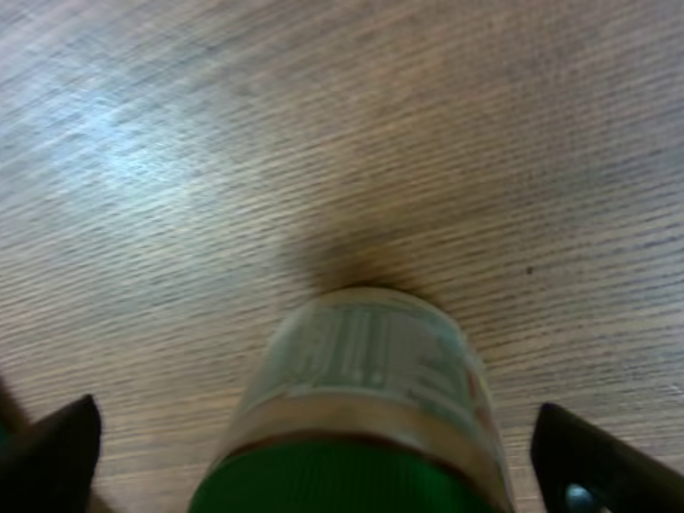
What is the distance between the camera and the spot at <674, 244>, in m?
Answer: Somewhere near 0.119 m.
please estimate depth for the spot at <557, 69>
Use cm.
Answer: I'd say 10.7 cm.
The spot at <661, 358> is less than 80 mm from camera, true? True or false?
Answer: false
